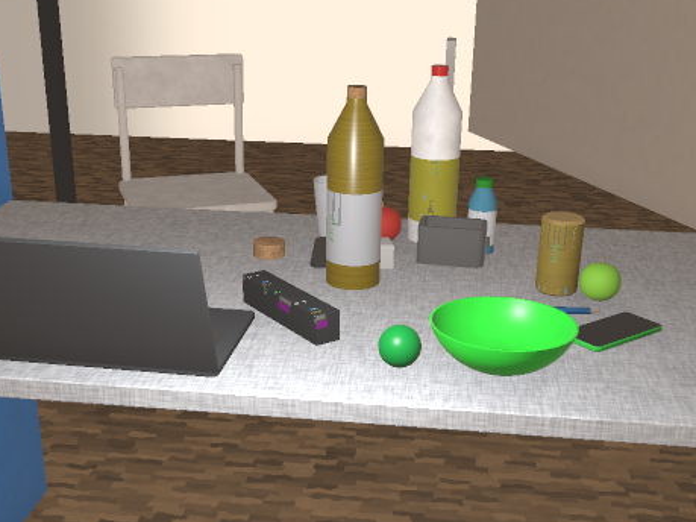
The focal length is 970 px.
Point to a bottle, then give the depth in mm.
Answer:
(434,152), 1733 mm

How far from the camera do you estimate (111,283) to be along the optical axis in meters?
1.159

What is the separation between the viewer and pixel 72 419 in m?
2.598

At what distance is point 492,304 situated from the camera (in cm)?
136.6

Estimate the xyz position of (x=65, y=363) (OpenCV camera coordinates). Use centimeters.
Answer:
(-36.8, 13.3, 125.8)

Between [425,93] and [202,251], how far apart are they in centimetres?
47.9

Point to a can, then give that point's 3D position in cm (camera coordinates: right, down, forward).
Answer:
(560, 254), at (32.8, -1.0, 151.4)

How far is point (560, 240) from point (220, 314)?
0.532 m

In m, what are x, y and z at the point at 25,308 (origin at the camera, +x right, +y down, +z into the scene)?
(-0.403, 0.059, 1.207)

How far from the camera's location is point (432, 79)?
1.727 m

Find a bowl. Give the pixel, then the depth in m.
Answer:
(502,333), 1.352 m

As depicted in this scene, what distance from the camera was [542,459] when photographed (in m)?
2.449

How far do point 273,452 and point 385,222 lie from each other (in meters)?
0.924

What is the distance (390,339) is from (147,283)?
1.037 feet

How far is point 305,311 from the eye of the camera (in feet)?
4.407

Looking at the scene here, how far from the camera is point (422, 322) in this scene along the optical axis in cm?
142.6

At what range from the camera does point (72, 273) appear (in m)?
1.159

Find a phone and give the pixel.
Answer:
(614, 331)
